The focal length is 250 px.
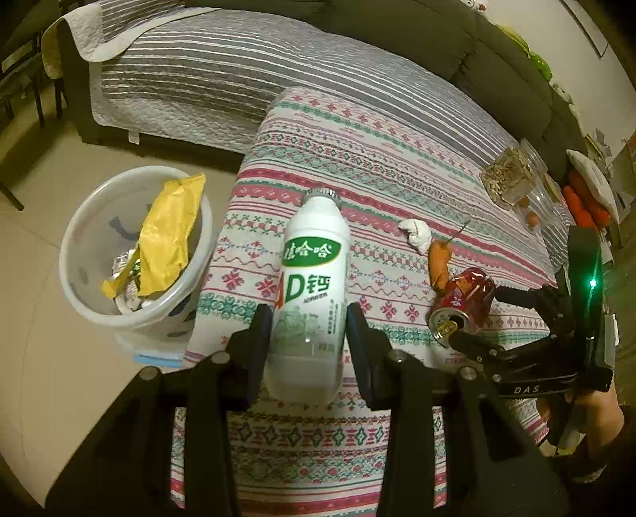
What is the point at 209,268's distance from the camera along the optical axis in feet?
0.636

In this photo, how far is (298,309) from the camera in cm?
10.6

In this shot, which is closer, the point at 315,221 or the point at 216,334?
the point at 315,221

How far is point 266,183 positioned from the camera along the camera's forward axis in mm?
244

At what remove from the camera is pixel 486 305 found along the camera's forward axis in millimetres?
210

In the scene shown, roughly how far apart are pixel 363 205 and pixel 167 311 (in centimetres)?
22.5

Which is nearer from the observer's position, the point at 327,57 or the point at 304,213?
the point at 304,213

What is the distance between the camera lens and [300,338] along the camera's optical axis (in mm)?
100

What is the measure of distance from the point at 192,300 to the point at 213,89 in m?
0.430

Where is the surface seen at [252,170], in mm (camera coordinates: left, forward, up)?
(62, 255, 88)

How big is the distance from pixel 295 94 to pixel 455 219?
32.1cm

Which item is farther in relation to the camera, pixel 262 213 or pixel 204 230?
pixel 262 213

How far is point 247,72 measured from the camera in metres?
0.367

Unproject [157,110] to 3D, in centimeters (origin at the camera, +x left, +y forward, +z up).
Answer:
(36.4, 43.6, 33.7)

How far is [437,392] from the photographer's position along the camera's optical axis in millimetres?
62

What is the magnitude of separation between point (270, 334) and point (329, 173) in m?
0.216

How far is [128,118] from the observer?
1.430ft

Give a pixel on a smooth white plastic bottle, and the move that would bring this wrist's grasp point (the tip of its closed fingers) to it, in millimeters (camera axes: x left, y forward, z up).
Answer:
[311,286], offset (-2, -21, 19)
